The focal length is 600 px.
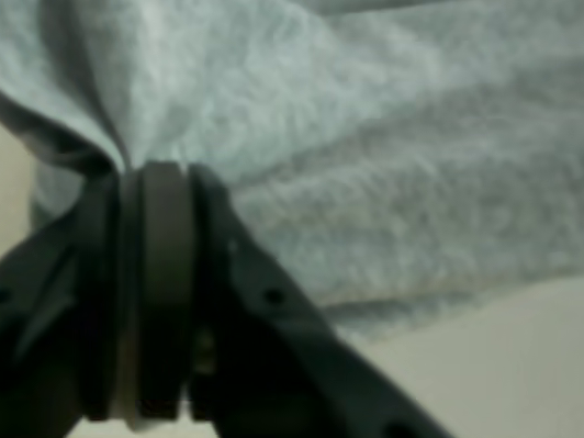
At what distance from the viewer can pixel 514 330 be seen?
235mm

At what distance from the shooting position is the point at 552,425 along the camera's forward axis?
0.793 feet

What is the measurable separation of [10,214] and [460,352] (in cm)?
17.2

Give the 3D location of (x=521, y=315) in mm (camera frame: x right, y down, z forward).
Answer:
(78, 35, 235)

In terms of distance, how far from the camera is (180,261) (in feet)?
0.304

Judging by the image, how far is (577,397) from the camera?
24.2 centimetres

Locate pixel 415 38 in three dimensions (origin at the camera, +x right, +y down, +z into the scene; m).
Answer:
(0.037, -0.057, 0.208)

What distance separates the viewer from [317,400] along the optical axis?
0.230 feet

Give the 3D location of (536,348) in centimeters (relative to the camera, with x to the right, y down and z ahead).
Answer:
(8.3, 4.6, 23.7)

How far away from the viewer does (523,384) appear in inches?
9.34

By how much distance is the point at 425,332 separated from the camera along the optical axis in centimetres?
22.9

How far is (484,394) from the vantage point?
235 mm

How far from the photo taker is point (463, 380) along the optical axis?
23.2 cm
